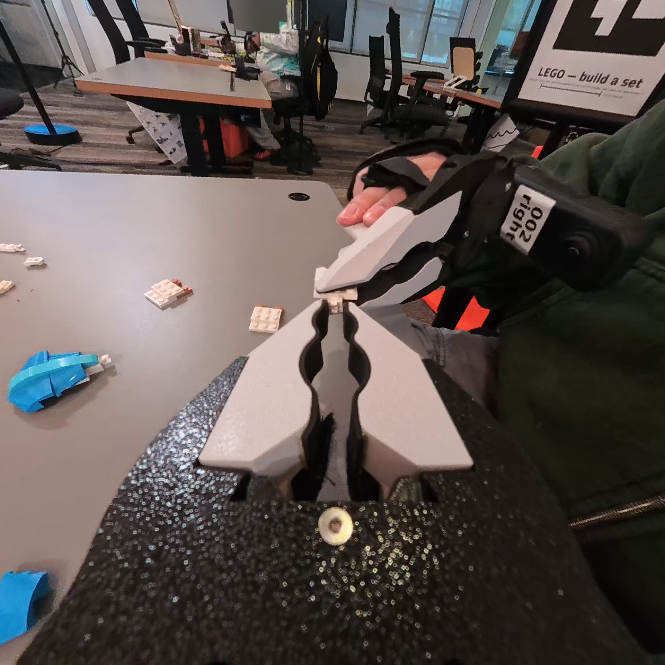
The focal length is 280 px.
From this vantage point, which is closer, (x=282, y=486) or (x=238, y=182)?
(x=282, y=486)

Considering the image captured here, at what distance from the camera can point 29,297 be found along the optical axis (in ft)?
0.780

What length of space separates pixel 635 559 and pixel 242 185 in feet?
1.926

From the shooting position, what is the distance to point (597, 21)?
0.442m

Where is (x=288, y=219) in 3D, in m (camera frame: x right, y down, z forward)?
(-0.062, -0.160, 0.394)

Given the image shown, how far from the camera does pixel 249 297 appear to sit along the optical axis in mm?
269

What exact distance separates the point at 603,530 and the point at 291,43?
9.770ft

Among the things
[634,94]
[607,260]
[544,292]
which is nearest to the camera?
[607,260]

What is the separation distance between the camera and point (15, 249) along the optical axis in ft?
0.906

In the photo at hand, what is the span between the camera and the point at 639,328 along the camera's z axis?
0.630 ft

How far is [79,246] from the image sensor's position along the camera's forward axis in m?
0.296

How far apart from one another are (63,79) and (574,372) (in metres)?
6.945

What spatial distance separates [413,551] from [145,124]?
288.0 centimetres

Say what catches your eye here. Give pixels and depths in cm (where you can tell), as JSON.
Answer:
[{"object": "blue curved assembly", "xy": [50, 378], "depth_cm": 17.5}, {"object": "thin white plate", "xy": [351, 295]}, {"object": "green-sleeved person", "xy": [575, 360], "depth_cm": 22.7}, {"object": "white studded plate", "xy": [265, 318], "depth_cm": 24.2}]

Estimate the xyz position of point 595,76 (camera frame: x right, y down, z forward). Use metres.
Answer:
(0.440, -0.429, 0.468)

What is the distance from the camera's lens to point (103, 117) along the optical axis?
10.359 ft

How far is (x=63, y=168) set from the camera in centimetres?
209.1

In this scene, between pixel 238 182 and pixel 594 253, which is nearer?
pixel 594 253
